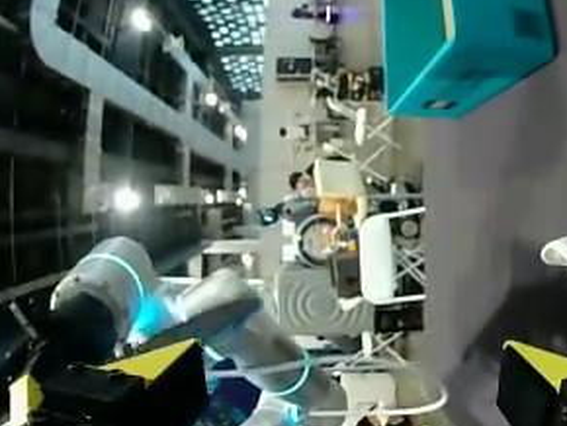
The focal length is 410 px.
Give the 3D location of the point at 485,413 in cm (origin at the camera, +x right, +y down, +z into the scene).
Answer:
(33.8, 35.8, 59.5)

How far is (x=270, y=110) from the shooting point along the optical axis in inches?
254.68

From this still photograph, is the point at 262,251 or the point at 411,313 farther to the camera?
the point at 262,251

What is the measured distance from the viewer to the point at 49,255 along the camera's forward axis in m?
5.467

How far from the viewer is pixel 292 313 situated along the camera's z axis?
10.607 feet

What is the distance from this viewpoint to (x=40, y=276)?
17.227ft

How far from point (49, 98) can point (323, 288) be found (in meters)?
4.776

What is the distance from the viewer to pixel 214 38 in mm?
7167

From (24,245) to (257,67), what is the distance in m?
4.846

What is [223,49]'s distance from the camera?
717.7 centimetres

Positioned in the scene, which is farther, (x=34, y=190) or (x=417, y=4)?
(x=34, y=190)

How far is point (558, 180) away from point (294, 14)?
21.113 feet

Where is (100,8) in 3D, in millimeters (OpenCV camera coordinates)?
(-3119, -3229, 5668)

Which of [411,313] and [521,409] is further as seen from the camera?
[411,313]

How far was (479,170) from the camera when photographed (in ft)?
2.124

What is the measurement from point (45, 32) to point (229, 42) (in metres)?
3.492

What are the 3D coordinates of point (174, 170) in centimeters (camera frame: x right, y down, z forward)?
(-206.2, -77.1, 756.9)

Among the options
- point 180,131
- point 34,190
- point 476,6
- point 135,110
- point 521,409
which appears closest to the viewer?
point 521,409

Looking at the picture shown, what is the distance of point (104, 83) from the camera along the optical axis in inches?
242.83

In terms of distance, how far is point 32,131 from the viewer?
16.118 ft

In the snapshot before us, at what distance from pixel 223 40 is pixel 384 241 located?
6460 mm

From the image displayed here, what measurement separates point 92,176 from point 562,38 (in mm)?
6858

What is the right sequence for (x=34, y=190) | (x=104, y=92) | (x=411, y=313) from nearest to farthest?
(x=411, y=313), (x=34, y=190), (x=104, y=92)
